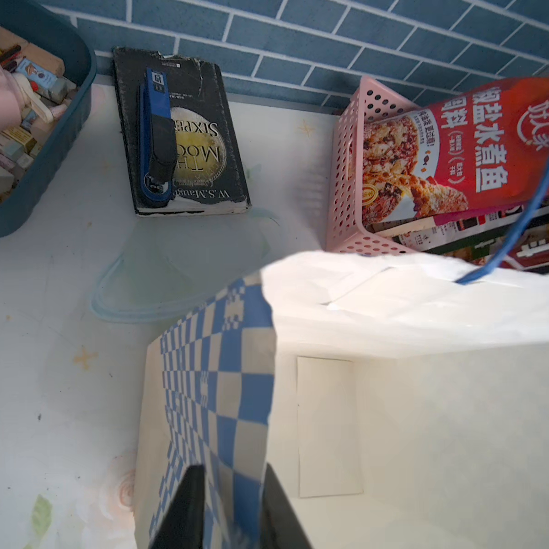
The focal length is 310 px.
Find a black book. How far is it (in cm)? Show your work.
Position in the image: (209, 181)
Opposite edges: (169, 55), (193, 214)
Size in the image = sqrt((193 - 169)^2 + (214 - 55)^2) = 161 px
Real size ≈ 21.3 cm
Depth = focal length * real size / size in the image = 310 * 21.3 / 161 = 41.0 cm
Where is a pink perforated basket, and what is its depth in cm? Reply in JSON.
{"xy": [377, 104], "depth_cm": 48.1}
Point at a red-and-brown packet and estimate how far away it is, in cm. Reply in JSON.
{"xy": [459, 155], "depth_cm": 39.0}
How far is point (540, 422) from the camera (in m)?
0.216
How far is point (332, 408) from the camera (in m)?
0.353
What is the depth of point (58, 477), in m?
0.284
